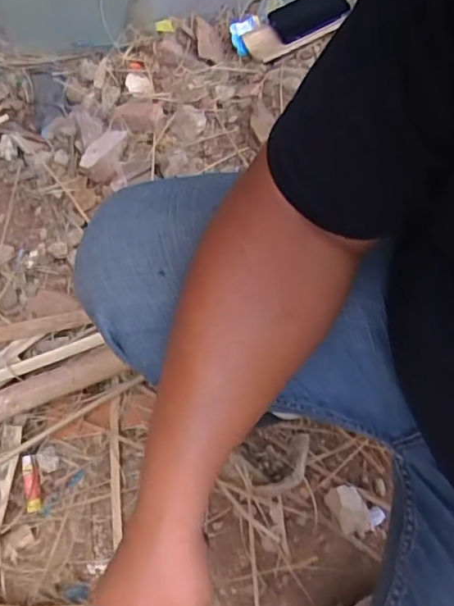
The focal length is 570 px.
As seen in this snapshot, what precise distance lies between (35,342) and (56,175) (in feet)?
0.986

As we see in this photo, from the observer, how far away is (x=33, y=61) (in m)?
1.046

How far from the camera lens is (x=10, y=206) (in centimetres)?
95.1

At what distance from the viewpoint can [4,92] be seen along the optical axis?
1.059 metres

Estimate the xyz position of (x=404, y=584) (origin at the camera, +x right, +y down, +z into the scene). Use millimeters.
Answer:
(124, 196, 402)

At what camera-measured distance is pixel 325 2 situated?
1.054 metres

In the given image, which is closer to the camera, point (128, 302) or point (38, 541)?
point (128, 302)

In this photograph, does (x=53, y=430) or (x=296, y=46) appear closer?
(x=53, y=430)

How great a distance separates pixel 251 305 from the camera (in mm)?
359

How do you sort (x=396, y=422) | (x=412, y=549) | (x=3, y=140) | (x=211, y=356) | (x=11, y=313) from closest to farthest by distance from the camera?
1. (x=211, y=356)
2. (x=412, y=549)
3. (x=396, y=422)
4. (x=11, y=313)
5. (x=3, y=140)

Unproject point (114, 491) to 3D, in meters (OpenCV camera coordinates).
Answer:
(-0.150, 0.251, 0.766)

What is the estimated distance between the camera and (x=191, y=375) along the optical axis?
0.365 meters

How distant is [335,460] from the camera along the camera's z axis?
0.761 metres

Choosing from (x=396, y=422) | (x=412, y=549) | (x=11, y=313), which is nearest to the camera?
(x=412, y=549)

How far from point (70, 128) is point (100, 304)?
2.182 feet

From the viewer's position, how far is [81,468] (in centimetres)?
78.7

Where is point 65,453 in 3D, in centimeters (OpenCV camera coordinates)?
(-22.4, 20.8, 79.4)

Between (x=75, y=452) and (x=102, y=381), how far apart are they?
10.3cm

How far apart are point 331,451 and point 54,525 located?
378 mm

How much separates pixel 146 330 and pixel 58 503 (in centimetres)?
44.1

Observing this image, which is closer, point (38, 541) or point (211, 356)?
point (211, 356)

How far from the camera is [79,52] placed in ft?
3.387

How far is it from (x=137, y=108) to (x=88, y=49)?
0.163 m
